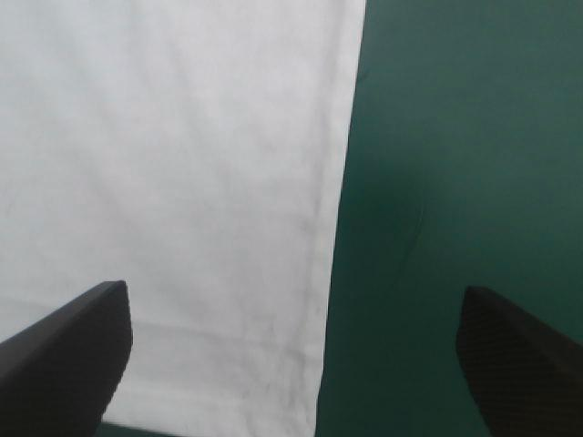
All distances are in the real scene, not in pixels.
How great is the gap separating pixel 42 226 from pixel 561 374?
0.21 metres

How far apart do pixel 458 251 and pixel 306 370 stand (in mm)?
90

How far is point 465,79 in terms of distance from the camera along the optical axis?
18.8 centimetres

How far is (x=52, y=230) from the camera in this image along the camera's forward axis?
0.692ft

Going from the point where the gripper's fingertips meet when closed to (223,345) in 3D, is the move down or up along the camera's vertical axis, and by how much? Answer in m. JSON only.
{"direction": "down", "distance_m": 0.039}

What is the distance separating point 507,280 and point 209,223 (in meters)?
0.14

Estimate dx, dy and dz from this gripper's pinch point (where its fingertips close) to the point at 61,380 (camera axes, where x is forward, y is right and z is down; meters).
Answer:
(-0.033, -0.047, 0.004)

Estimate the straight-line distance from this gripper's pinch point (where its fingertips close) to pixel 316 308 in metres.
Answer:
0.09

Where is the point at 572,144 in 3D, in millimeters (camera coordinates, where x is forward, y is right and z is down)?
(190, 118, -22)

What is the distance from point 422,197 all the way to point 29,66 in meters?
0.18

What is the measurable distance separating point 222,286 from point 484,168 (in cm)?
12.8

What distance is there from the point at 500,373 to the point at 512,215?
4.46 inches

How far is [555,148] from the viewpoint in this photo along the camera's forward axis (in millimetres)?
191

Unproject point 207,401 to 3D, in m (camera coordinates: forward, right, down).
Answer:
(0.221, -0.041, 0.099)

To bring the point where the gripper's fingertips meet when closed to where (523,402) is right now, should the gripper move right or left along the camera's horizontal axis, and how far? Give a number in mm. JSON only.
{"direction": "right", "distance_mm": 46}

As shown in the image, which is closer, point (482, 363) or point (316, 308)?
point (482, 363)

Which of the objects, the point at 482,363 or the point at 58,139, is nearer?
the point at 482,363

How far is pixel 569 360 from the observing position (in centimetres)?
8.3

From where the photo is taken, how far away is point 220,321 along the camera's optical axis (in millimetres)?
215

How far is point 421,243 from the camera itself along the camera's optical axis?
0.20 meters

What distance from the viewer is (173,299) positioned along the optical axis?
215mm

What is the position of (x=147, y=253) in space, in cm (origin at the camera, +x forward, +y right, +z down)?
(21.0, -6.7, 2.6)

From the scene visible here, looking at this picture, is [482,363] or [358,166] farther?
[358,166]

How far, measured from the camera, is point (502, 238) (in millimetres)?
201

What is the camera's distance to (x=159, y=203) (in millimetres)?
200
